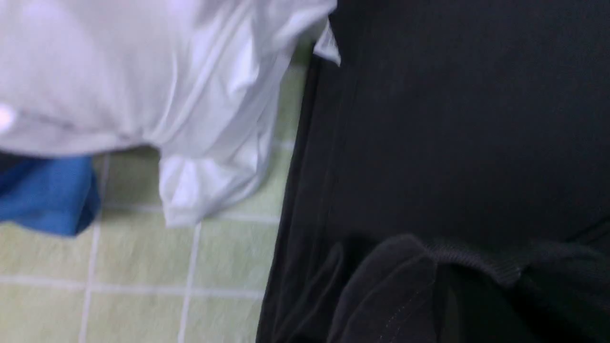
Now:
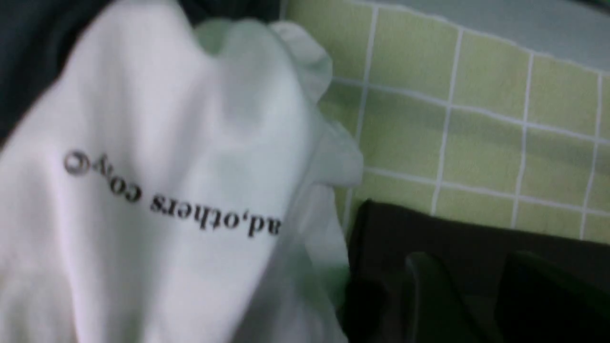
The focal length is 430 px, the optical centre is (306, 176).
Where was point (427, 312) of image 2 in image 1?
on the gripper
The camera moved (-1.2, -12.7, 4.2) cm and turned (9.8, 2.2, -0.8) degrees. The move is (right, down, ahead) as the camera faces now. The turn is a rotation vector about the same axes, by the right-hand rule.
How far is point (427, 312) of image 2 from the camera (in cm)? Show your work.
Match in image 1: it moves with the camera, so can't triangulate
Depth by eye ≈ 8.8 cm
